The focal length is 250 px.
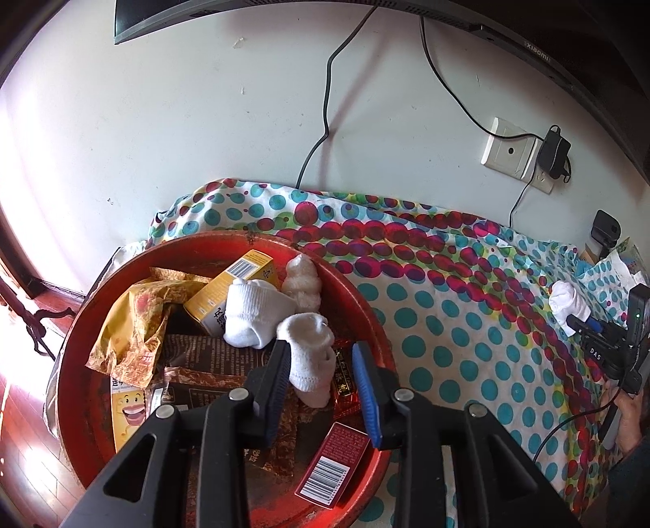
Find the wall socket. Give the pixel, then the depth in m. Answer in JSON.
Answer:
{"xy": [512, 152], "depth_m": 0.264}

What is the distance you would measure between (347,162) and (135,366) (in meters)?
0.360

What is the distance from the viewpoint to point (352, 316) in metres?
0.222

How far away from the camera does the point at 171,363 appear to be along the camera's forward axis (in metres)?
0.143

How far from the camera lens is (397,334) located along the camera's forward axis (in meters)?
0.239

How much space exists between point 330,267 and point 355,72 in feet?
0.849

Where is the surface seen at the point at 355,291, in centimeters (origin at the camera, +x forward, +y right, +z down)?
(22.1, 3.1, 1.0)

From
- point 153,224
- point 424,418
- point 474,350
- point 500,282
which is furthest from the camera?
point 153,224

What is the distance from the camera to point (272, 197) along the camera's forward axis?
0.345 meters

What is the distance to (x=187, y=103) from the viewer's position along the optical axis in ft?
0.888

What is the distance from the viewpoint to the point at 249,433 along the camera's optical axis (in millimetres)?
63

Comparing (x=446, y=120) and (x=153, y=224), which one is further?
(x=153, y=224)

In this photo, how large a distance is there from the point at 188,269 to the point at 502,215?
0.514 meters

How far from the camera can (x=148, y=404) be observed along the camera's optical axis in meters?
0.133

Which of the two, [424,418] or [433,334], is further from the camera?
[433,334]

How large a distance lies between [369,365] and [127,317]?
0.208 metres

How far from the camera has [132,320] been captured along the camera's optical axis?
6.75 inches

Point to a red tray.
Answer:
(73,345)

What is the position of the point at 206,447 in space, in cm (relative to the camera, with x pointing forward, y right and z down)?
(5.0, -3.0, 4.4)
